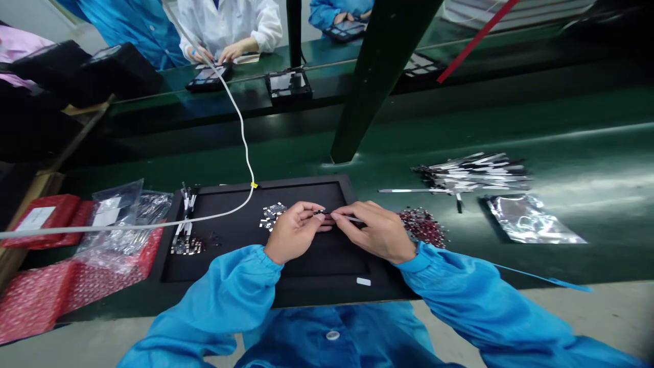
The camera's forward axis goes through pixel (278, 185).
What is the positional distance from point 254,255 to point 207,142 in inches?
38.84

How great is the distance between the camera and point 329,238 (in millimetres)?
289

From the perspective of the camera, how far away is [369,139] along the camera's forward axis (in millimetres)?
439

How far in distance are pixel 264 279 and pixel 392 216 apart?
0.212 meters

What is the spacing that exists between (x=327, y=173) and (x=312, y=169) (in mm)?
40

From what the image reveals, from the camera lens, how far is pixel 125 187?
0.456 metres

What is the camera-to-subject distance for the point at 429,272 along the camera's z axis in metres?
0.214

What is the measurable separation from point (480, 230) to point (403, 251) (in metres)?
0.232

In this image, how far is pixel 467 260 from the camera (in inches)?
8.37

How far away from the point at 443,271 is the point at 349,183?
223 mm

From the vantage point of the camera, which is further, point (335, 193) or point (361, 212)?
point (335, 193)

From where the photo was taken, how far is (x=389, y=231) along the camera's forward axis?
0.686 ft

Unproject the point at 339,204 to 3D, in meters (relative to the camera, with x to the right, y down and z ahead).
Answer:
(0.129, 0.053, 0.342)

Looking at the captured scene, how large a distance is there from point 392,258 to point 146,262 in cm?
45.1

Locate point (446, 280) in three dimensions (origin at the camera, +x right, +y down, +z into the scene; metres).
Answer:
(0.216, 0.164, 0.206)

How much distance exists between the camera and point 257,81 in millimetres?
1060

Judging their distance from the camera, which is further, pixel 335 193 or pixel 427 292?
pixel 335 193

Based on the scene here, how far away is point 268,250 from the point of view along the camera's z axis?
24.1cm

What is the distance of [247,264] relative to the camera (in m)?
0.221

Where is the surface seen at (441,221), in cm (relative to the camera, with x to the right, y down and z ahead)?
(32.2, 9.4, 31.6)
